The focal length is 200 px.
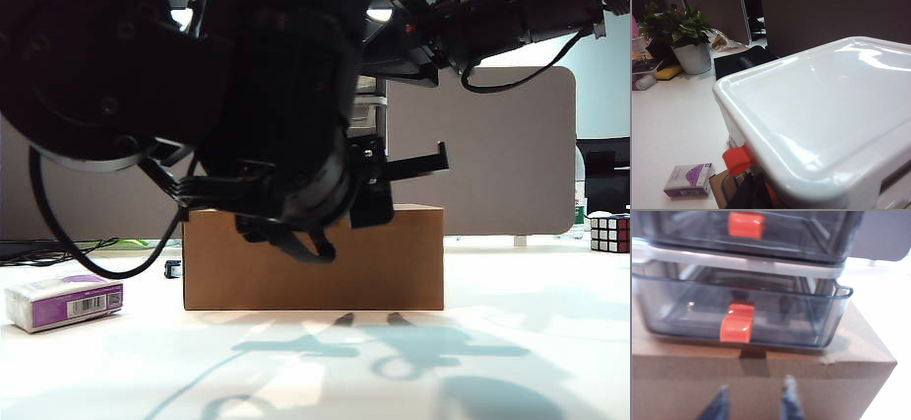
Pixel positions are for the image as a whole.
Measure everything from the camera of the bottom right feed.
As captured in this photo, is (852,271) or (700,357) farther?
(852,271)

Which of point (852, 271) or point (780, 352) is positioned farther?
point (852, 271)

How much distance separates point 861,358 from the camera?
0.487 ft

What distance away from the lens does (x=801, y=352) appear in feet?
0.47

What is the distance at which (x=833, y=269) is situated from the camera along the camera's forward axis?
0.12 m

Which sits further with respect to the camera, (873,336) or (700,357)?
(873,336)

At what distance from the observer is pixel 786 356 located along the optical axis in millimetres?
140

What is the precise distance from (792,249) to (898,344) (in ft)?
0.96

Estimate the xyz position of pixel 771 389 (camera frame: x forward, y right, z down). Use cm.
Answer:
(15.3, -0.3, 5.7)

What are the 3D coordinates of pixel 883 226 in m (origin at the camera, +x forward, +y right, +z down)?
(0.531, 0.289, -0.240)

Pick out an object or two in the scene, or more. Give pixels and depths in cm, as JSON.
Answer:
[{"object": "cardboard box", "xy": [763, 385], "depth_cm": 15.1}]

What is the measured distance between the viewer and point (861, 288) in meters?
0.49

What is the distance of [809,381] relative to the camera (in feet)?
0.50

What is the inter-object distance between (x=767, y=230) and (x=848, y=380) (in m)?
0.12

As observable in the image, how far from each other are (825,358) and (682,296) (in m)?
0.10

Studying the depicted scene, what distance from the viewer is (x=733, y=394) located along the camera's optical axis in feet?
0.50

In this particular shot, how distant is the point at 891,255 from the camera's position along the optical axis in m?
0.58

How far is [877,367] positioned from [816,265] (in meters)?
0.09
